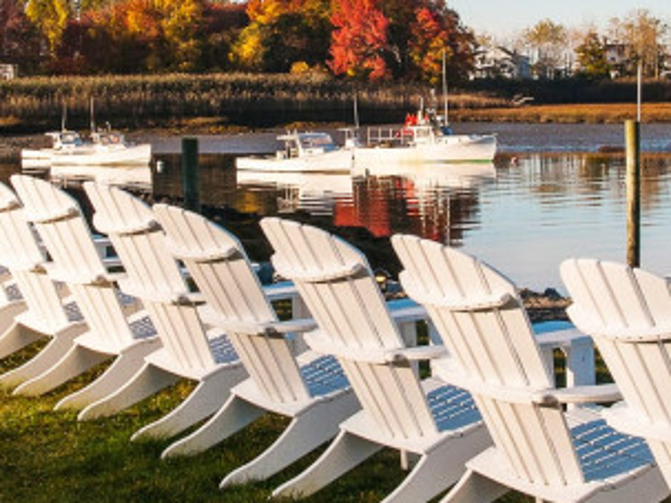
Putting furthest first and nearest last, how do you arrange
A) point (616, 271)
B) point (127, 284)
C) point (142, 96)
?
point (142, 96) > point (127, 284) > point (616, 271)

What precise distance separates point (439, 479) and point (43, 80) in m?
74.7

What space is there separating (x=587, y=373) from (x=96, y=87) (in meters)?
73.7

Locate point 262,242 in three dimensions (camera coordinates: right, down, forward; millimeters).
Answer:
(-1382, -176, 27204)

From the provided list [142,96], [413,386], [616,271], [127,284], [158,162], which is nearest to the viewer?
[616,271]

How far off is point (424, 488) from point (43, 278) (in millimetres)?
2828

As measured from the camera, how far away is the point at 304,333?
550cm

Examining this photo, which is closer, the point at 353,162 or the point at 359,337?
the point at 359,337

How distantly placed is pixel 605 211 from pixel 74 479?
30.4 m

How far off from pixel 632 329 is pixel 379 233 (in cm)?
2835

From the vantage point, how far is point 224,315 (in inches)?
212

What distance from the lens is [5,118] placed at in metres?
73.7

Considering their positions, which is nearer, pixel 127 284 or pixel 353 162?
pixel 127 284

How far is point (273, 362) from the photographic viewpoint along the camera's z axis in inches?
210

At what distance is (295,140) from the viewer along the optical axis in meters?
57.8

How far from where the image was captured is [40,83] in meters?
76.0

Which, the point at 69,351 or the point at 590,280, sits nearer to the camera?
the point at 590,280

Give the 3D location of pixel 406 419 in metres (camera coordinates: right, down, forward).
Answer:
(0.24, 0.56, 4.78)

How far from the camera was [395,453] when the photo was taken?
5809 millimetres

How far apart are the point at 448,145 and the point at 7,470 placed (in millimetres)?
48128

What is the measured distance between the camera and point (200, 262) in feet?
17.7

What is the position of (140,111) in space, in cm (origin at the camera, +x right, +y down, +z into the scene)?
(-1067, -768, 7844)

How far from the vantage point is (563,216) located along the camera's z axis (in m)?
34.2
